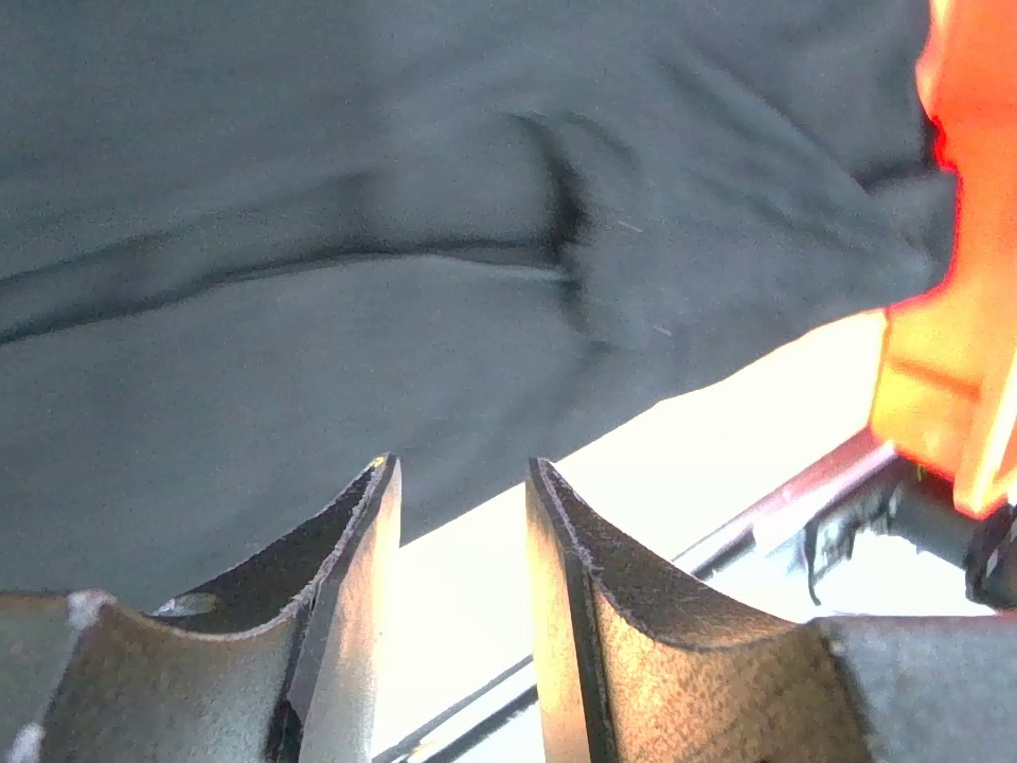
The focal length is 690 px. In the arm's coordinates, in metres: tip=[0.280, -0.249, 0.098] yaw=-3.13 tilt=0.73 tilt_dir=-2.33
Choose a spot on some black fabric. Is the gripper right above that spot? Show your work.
Black fabric: at (217, 247)
Spot straight below the gripper: (315, 357)
Error right in the image ≈ -0.027 m
Error up in the image ≈ 0.037 m
Image right, in the arm's axes = (cos(yaw), sin(yaw)) = (cos(-3.13), sin(-3.13)) = (-1.000, -0.012)
Image up, in the arm's axes = (-sin(yaw), cos(yaw)) = (0.012, -1.000)
Move = error right × image right + error up × image up = -0.027 × (-1.000, -0.012) + 0.037 × (0.012, -1.000) = (0.027, -0.037) m
Goal = tip + move = (0.280, -0.249) + (0.027, -0.037) = (0.307, -0.286) m
Distance to move = √(0.027² + (-0.037)²) = 0.046 m
Lined up (within 0.02 m)? 0.046 ≥ 0.02, so no
